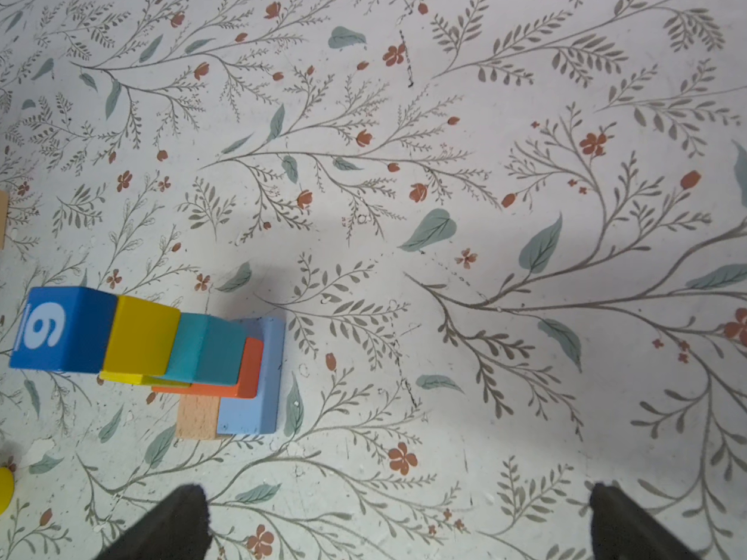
In an unaltered print of this photo, which half, right or left, should you tell a friend to check for the blue block located at (67, 314)? Left
To keep clear of the blue block located at (67, 314), which way should the gripper head, right or left, from the camera's view? Right
